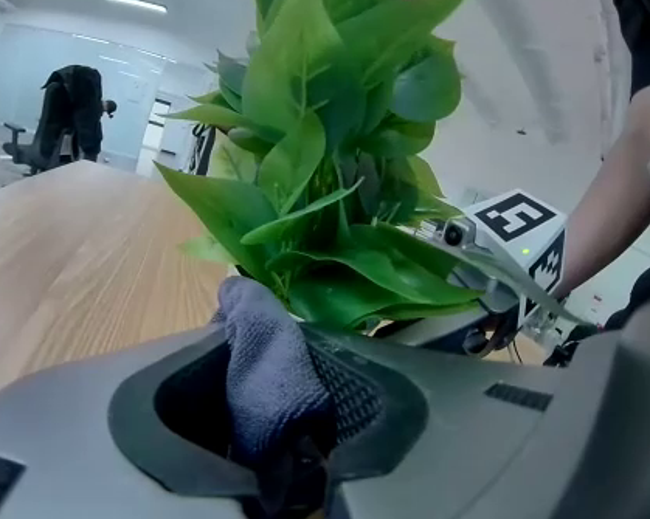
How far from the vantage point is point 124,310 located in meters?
0.180

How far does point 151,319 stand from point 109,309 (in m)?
0.044

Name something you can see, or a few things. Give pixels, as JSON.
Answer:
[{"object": "cloth", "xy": [266, 367]}]

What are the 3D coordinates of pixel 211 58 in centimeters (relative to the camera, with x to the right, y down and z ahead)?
(-209.6, -406.2, 324.5)

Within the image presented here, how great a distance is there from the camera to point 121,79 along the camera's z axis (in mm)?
2498

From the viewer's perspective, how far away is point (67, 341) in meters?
0.118

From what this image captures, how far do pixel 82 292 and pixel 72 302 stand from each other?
0.020 meters

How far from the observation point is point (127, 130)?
3.009 meters

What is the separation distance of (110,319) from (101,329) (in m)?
0.015

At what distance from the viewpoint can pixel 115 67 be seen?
230.4cm

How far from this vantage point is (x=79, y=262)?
0.595ft

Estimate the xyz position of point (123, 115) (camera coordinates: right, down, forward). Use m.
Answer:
(-3.755, -2.678, 2.821)

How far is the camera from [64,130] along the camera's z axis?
811 millimetres

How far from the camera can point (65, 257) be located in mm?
171

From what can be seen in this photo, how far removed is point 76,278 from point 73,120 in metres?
1.833
